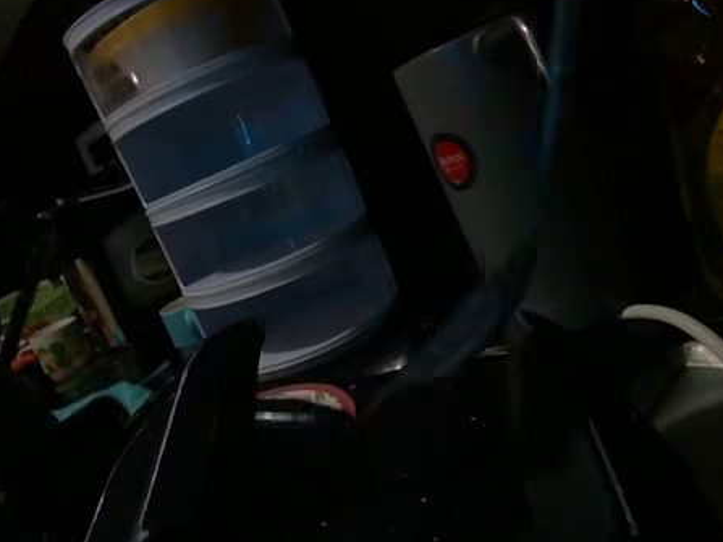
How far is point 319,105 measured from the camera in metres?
0.679

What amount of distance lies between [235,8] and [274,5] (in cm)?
4.7

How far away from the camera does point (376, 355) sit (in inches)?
24.73

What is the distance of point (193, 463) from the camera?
0.236 ft

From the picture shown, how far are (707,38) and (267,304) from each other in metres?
0.456

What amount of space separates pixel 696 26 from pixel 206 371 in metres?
0.417

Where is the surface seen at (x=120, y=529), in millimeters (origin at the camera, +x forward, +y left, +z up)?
(66, 25, -26)

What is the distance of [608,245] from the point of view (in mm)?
490

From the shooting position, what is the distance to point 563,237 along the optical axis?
48.1 cm

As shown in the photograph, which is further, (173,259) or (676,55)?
(173,259)

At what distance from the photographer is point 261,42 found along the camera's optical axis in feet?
2.192

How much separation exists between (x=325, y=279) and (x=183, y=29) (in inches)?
11.60

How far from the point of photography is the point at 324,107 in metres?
0.683

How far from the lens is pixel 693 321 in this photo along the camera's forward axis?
445 mm

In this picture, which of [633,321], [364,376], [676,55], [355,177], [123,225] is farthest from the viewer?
[123,225]

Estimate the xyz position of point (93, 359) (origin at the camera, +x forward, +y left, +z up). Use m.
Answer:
(0.941, 0.395, -0.130)

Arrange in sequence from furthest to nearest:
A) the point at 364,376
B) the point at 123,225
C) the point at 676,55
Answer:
the point at 123,225 > the point at 364,376 > the point at 676,55

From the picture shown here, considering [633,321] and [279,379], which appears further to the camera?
[279,379]

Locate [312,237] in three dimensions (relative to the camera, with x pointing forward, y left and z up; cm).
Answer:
(66.6, 5.1, 3.6)

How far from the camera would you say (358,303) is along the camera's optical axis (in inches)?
26.97

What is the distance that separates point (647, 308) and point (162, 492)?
0.466m

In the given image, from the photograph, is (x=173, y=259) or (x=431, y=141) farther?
(x=173, y=259)

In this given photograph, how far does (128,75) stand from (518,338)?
65.8cm
